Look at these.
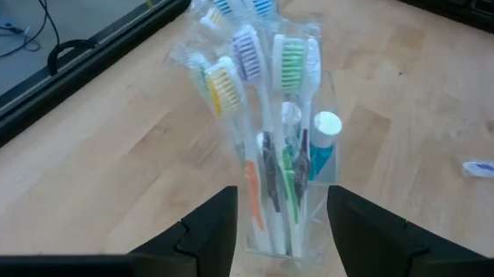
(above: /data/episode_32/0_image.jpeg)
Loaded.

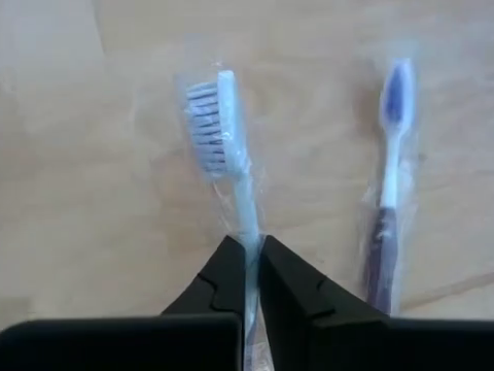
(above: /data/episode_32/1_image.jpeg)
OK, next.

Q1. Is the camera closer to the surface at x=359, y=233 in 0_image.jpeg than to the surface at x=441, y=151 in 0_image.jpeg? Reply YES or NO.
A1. YES

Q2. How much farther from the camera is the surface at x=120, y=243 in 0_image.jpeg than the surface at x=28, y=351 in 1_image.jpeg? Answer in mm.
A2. 217 mm

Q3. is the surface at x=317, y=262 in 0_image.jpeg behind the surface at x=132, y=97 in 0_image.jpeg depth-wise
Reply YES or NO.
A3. NO

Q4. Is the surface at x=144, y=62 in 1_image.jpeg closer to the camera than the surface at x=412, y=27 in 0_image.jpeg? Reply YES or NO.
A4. YES

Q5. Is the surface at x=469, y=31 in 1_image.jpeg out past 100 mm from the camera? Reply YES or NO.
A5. YES

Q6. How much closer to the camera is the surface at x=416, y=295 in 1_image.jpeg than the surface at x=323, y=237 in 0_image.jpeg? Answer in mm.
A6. 103 mm

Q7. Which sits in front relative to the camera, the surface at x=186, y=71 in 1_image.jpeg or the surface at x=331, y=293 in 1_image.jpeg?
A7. the surface at x=331, y=293 in 1_image.jpeg

